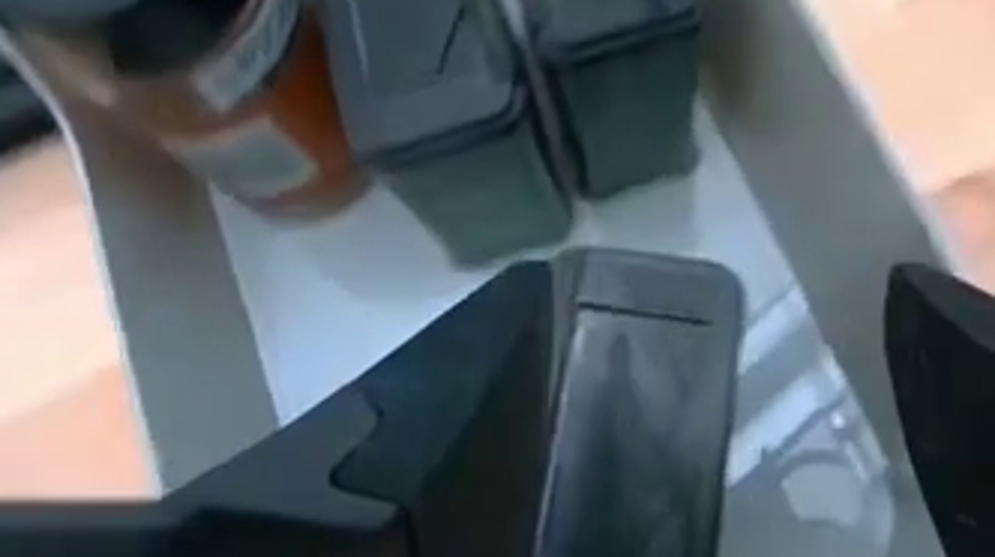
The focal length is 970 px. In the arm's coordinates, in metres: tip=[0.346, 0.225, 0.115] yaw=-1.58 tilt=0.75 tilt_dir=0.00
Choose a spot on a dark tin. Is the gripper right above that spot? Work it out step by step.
Dark tin: pixel (633, 441)
Where the gripper would land: (698, 373)
Gap right in the picture ≈ -0.010 m
Gap up in the picture ≈ -0.009 m
Picture right, in the arm's axes = (cos(yaw), sin(yaw)) = (cos(-1.58), sin(-1.58)) = (-0.009, -1.000)
Picture up, in the arm's axes = (-sin(yaw), cos(yaw)) = (1.000, -0.009)
Move = gap right * picture right + gap up * picture up = -0.010 * (-0.009, -1.000) + (-0.009) * (1.000, -0.009) = (-0.009, 0.010) m
New position = tip + move = (0.346, 0.225) + (-0.009, 0.010) = (0.337, 0.235) m
Length of the move = sqrt((-0.009)^2 + 0.010^2) = 0.013 m
Lined up (within 0.02 m)? 0.013 < 0.02, so yes
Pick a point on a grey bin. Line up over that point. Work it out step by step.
Grey bin: pixel (825, 172)
Where the gripper would land: (698, 373)
Gap right in the picture ≈ 0.027 m
Gap up in the picture ≈ 0.043 m
Picture right, in the arm's axes = (cos(yaw), sin(yaw)) = (cos(-1.58), sin(-1.58)) = (-0.009, -1.000)
Picture up, in the arm's axes = (-sin(yaw), cos(yaw)) = (1.000, -0.009)
Move = gap right * picture right + gap up * picture up = 0.027 * (-0.009, -1.000) + 0.043 * (1.000, -0.009) = (0.043, -0.027) m
New position = tip + move = (0.346, 0.225) + (0.043, -0.027) = (0.389, 0.198) m
Length of the move = sqrt(0.043^2 + (-0.027)^2) = 0.051 m
Lined up already (within 0.02 m)? 0.051 >= 0.02, so no
